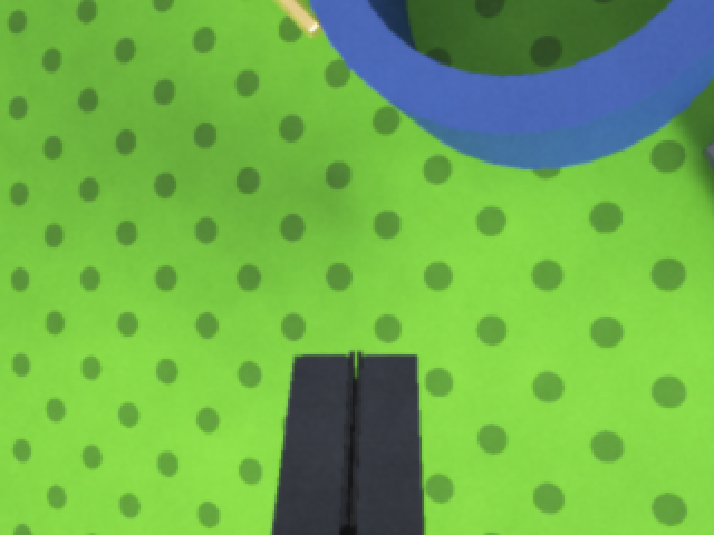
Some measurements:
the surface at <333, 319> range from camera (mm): 202
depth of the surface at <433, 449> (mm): 192
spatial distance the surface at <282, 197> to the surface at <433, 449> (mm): 85
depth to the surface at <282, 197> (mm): 209
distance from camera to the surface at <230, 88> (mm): 215
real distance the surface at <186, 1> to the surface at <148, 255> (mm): 81
